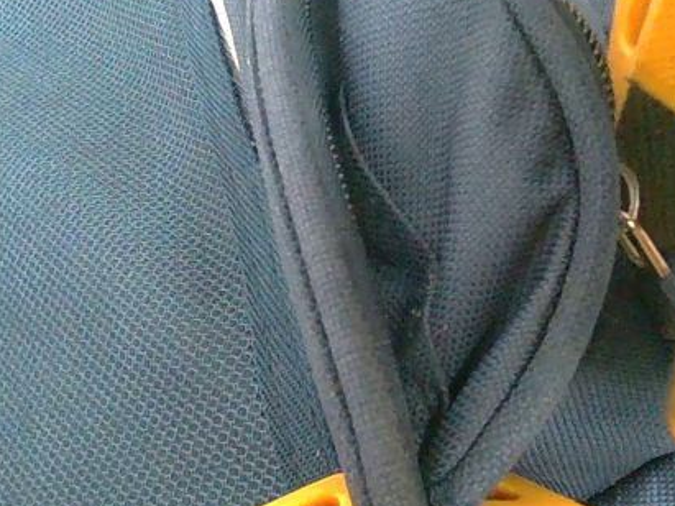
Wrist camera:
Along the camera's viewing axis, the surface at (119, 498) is 11.9 centimeters out.
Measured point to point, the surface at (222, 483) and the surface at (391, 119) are 7.0 centimeters apart.
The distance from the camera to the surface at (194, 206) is 13.6 centimeters.
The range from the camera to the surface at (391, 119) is 8.5 centimeters.
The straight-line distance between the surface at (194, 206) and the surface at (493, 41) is 7.8 centimeters.
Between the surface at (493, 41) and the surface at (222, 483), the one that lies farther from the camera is the surface at (222, 483).
